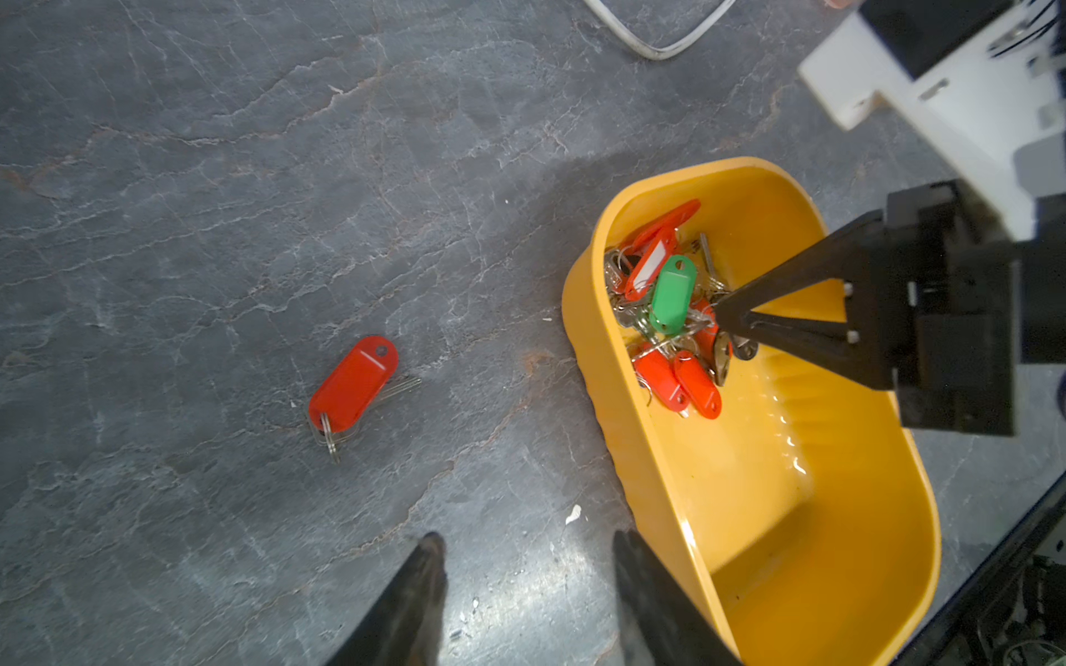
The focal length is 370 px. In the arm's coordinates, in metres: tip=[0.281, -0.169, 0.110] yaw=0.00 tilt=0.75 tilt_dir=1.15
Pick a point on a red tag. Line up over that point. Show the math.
Red tag: at (350, 389)
Where the gripper would land: (458, 482)
Error right in the picture ≈ -0.054 m
Error up in the picture ≈ 0.043 m
Picture right, in the arm's axes = (cos(yaw), sin(yaw)) = (cos(0.00), sin(0.00)) = (1.000, 0.000)
Picture up, in the arm's axes = (-sin(yaw), cos(yaw)) = (0.000, 1.000)
Move = error right × picture right + error up × picture up = -0.054 × (1.000, 0.000) + 0.043 × (0.000, 1.000) = (-0.054, 0.043) m
Target = tip + move = (0.281, -0.169) + (-0.054, 0.043) = (0.227, -0.126) m
Distance to move = √((-0.054)² + 0.043²) = 0.069 m
Lined up before moving (within 0.02 m)? 0.069 ≥ 0.02, so no
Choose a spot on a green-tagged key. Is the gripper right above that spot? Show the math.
Green-tagged key: at (675, 283)
Where the gripper would land: (458, 482)
Error right in the picture ≈ 0.131 m
Error up in the picture ≈ 0.109 m
Picture right, in the arm's axes = (cos(yaw), sin(yaw)) = (cos(0.00), sin(0.00)) = (1.000, 0.000)
Picture up, in the arm's axes = (-sin(yaw), cos(yaw)) = (0.000, 1.000)
Move = error right × picture right + error up × picture up = 0.131 × (1.000, 0.000) + 0.109 × (0.000, 1.000) = (0.131, 0.109) m
Target = tip + move = (0.281, -0.169) + (0.131, 0.109) = (0.412, -0.060) m
Distance to move = √(0.131² + 0.109²) = 0.170 m
Lined up (within 0.02 m)? 0.170 ≥ 0.02, so no
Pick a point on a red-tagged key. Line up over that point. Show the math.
Red-tagged key: at (690, 373)
Where the gripper would land: (458, 482)
Error right in the picture ≈ 0.144 m
Error up in the picture ≈ 0.056 m
Picture right, in the arm's axes = (cos(yaw), sin(yaw)) = (cos(0.00), sin(0.00)) = (1.000, 0.000)
Picture up, in the arm's axes = (-sin(yaw), cos(yaw)) = (0.000, 1.000)
Move = error right × picture right + error up × picture up = 0.144 × (1.000, 0.000) + 0.056 × (0.000, 1.000) = (0.144, 0.056) m
Target = tip + move = (0.281, -0.169) + (0.144, 0.056) = (0.425, -0.113) m
Distance to move = √(0.144² + 0.056²) = 0.155 m
Lined up before moving (within 0.02 m)? 0.155 ≥ 0.02, so no
